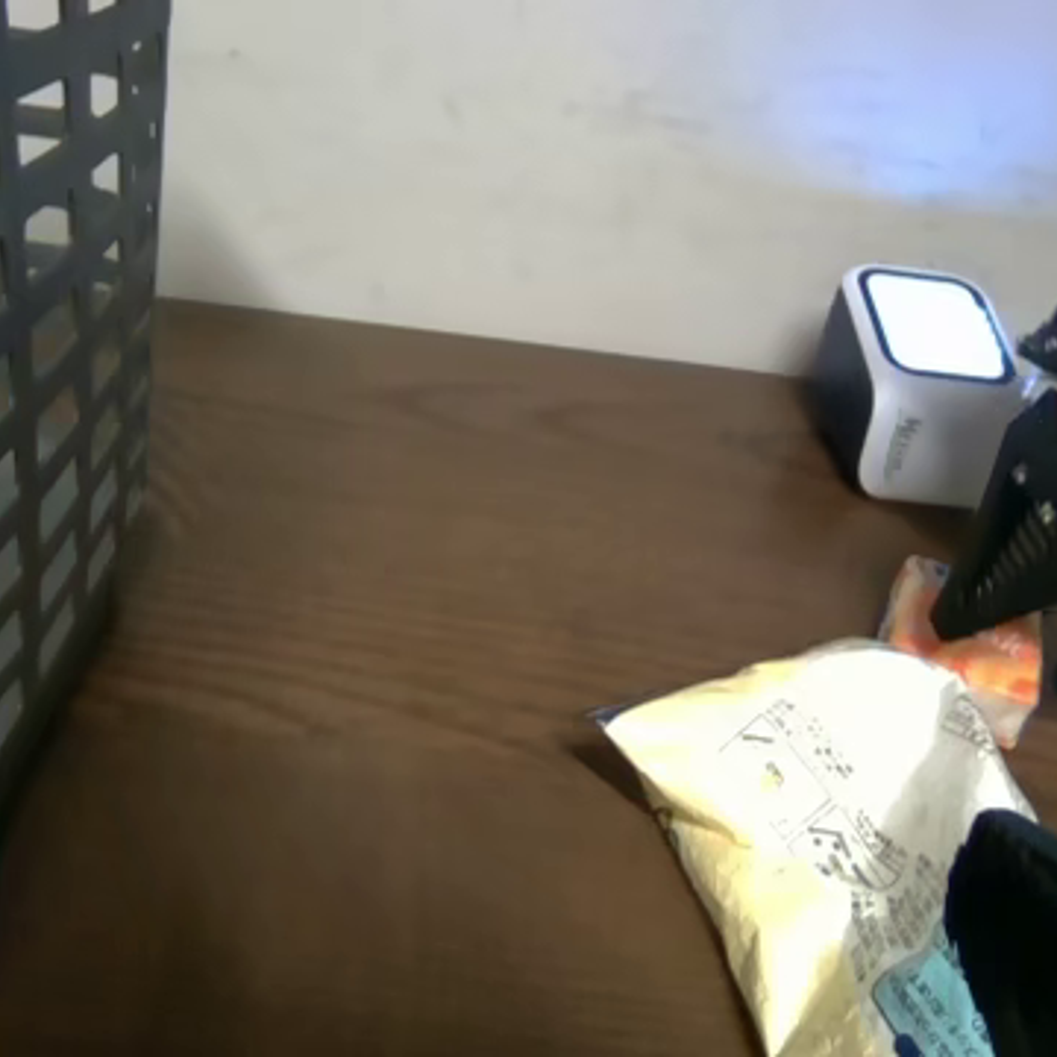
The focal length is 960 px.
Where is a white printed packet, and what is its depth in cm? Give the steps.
Location: (820, 767)
Endpoints: (717, 926), (1011, 778)
Span in pixels = sqrt((1011 - 717)**2 + (926 - 778)**2) = 329 px
True span ~ 9.3 cm
Distance from the camera = focal length * true span / span in pixels = 960 * 9.3 / 329 = 27.1 cm
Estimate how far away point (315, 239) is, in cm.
55.9
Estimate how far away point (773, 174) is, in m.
0.535
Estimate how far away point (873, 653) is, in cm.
28.6
